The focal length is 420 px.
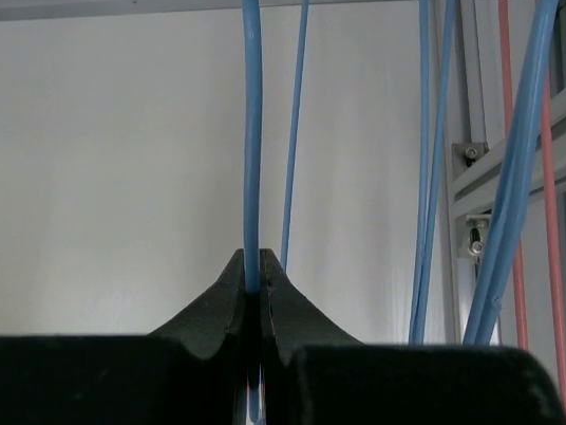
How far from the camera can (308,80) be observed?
514 mm

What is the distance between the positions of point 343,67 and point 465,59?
13.7 centimetres

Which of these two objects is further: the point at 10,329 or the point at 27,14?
the point at 27,14

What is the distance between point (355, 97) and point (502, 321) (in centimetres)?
29.3

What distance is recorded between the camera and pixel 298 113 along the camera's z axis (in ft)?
1.654

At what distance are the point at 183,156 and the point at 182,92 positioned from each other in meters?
0.088

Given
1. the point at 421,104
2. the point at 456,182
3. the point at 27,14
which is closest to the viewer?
the point at 456,182

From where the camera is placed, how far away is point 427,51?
19.36 inches

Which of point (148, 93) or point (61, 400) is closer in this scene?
point (61, 400)

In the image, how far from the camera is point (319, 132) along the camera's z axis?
503mm

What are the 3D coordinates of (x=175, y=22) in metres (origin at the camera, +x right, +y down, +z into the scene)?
(-0.146, -0.259, 0.549)

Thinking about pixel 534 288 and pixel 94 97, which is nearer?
pixel 534 288

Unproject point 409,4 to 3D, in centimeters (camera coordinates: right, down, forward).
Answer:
(15.7, -25.9, 51.3)

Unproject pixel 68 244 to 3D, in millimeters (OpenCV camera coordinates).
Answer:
(-279, 42, 524)

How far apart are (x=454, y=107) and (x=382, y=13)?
0.159 metres

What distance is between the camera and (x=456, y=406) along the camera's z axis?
3.2 cm

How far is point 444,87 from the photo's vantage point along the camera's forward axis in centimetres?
46.3

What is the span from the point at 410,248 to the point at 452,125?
0.143 meters

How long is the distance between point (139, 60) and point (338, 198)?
1.072ft

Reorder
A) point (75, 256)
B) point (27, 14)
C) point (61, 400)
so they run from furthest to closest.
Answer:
point (27, 14), point (75, 256), point (61, 400)

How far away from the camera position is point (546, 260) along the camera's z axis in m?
0.448

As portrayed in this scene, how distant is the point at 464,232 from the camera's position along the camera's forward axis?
1.409 feet

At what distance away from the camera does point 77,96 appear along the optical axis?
55.3 cm
